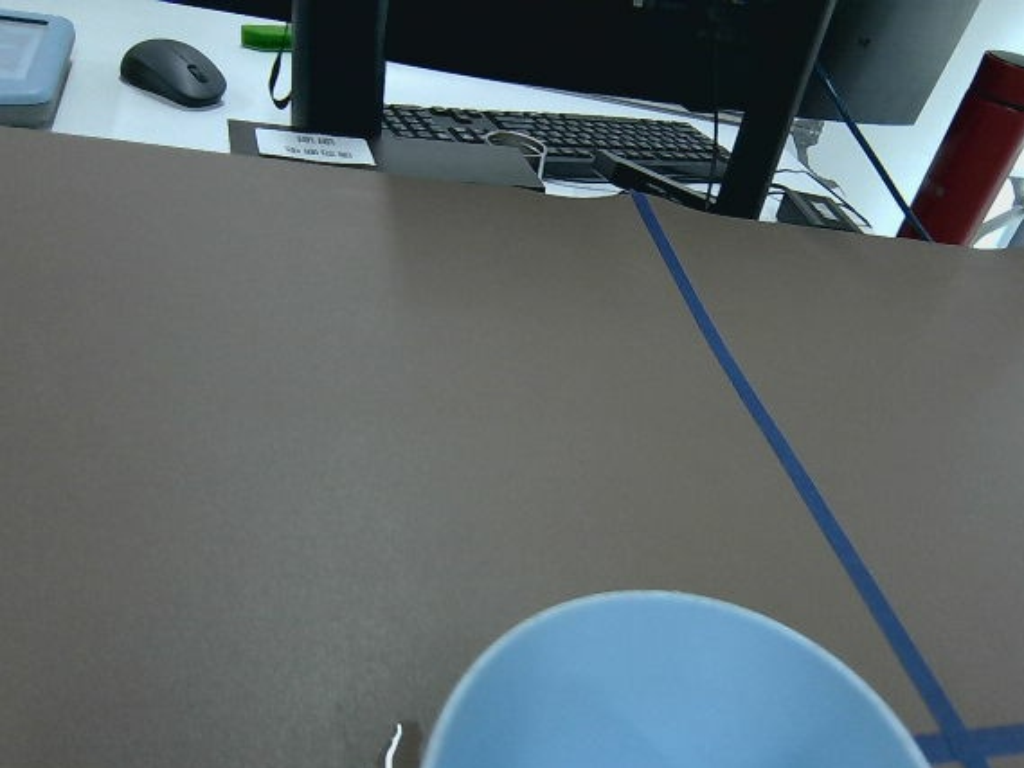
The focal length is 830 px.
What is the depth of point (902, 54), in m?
0.737
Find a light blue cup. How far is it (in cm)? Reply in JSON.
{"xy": [774, 738], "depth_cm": 18.7}
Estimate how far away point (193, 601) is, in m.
0.245
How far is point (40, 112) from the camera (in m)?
0.655
